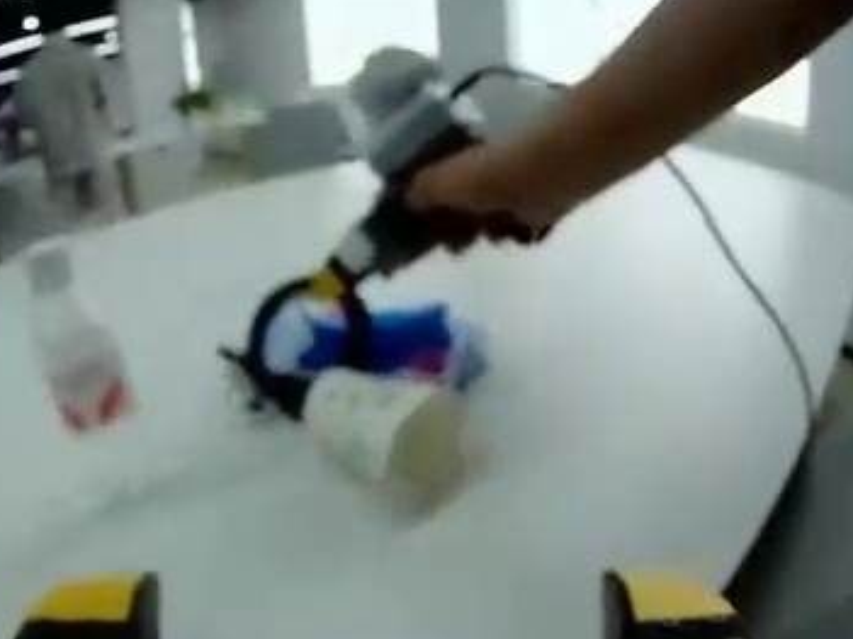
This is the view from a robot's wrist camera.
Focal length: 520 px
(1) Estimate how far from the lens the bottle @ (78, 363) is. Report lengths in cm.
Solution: 26.7
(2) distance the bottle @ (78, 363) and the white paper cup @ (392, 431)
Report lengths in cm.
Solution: 18.6
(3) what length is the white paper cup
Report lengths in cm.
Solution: 10.1
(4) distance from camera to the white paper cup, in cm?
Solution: 28.1
